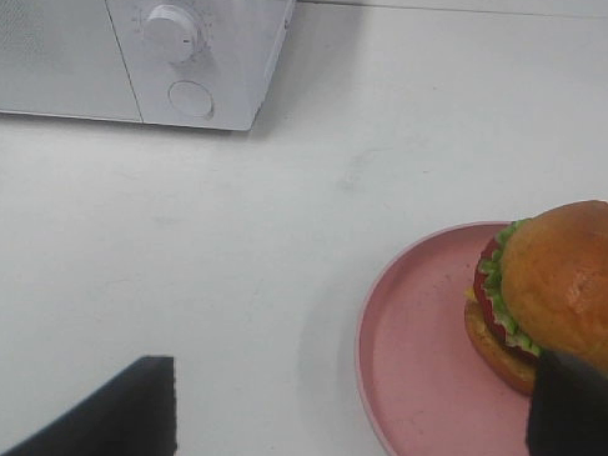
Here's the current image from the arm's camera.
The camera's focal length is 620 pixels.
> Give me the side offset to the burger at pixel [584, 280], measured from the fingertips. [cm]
11.5 cm to the right to line up with the burger at pixel [584, 280].
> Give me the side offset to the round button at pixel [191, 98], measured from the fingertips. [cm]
12.1 cm to the left to line up with the round button at pixel [191, 98].
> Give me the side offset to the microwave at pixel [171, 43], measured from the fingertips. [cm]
12.1 cm to the left to line up with the microwave at pixel [171, 43].
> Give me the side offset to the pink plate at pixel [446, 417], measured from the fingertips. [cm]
5.9 cm to the right to line up with the pink plate at pixel [446, 417].
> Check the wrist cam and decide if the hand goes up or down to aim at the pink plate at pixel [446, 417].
Should be down.
